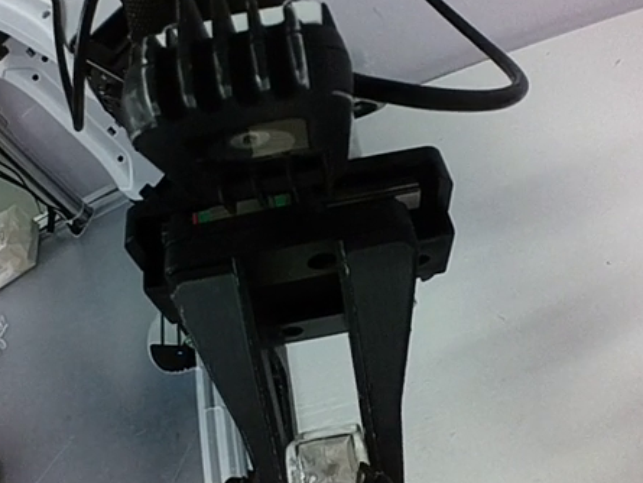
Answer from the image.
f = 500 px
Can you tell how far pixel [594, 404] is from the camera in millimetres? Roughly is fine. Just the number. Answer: 357
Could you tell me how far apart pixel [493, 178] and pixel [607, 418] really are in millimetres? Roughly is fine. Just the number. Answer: 277
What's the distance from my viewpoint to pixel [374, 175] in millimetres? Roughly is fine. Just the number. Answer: 147
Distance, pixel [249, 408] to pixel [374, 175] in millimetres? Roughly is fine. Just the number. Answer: 75
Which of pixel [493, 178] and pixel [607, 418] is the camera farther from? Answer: pixel [493, 178]
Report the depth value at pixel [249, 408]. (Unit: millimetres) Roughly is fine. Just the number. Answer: 124
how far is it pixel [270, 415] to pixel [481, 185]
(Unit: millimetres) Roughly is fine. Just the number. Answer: 447
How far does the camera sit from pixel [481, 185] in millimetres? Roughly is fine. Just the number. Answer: 517
